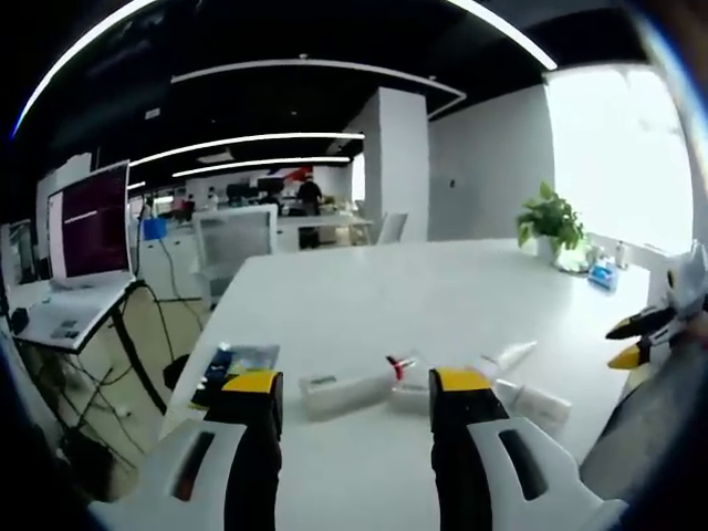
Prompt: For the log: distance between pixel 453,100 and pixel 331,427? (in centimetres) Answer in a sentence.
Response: Taking depth into account, pixel 453,100 and pixel 331,427 are 428 centimeters apart.

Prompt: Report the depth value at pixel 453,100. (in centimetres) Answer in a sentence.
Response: In this image, the depth of pixel 453,100 is roughly 293 centimeters.

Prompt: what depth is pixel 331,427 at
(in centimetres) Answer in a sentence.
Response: The camera is separated from pixel 331,427 by 22 centimeters.

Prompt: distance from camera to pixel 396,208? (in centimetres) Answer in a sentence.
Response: Pixel 396,208 has a depth from the camera of 305 centimeters.

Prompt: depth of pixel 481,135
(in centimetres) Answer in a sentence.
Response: The distance from the camera to pixel 481,135 is 278 centimeters.

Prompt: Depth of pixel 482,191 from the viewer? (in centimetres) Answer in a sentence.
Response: The range from the camera to pixel 482,191 is 295 centimeters.

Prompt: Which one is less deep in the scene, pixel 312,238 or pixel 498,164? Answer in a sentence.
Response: Out of pixel 312,238 and pixel 498,164, closest to the camera is pixel 498,164.

